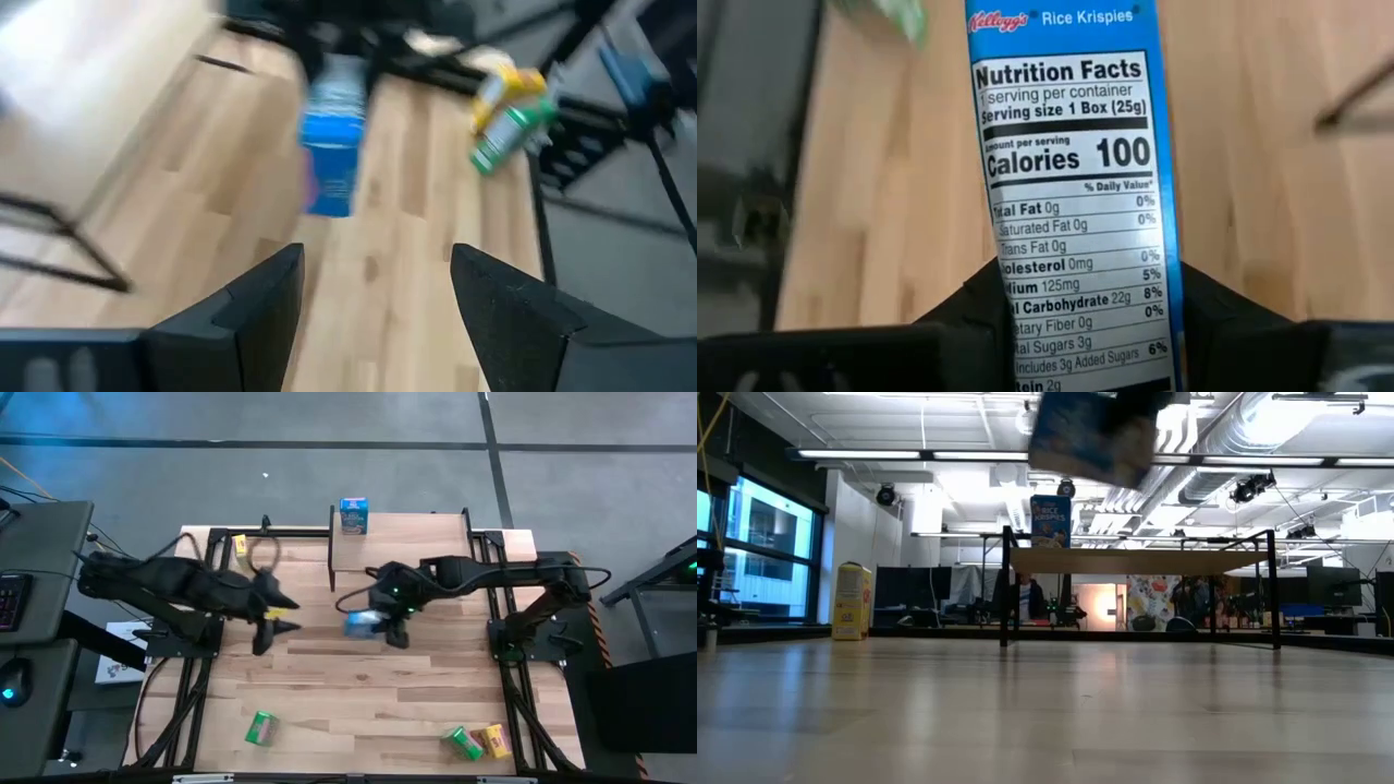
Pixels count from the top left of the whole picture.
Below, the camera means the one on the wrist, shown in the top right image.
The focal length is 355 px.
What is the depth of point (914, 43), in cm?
40.3
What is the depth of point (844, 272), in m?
0.356
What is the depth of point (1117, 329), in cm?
6.8
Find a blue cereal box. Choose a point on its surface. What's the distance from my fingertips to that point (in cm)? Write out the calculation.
Where the fingertips would meet: at (1088, 256), depth ≈ 10.9 cm
Blue cereal box: at (1067, 186), depth ≈ 6.8 cm
Ahead = object depth - fingertip depth = 6.8 - 10.9 = -4.1 cm
Right of the fingertips ≈ -0.8 cm
Down from the fingertips ≈ -2.0 cm
Straight-line distance = sqrt(ahead^2 + right^2 + down^2) = sqrt((-4.1)^2 + (-0.8)^2 + (-2.0)^2) = 4.6 cm
